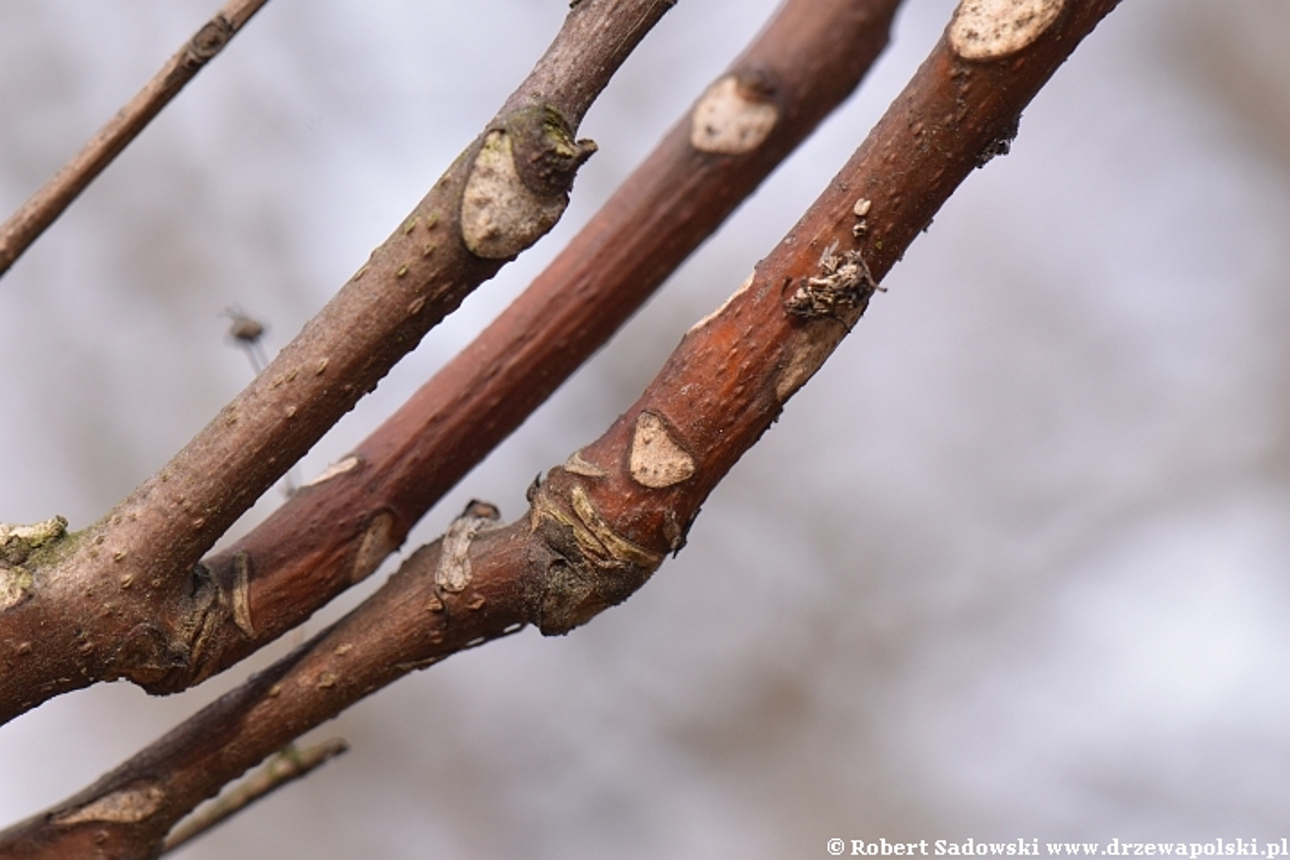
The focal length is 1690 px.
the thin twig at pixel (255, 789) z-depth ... 0.14 m
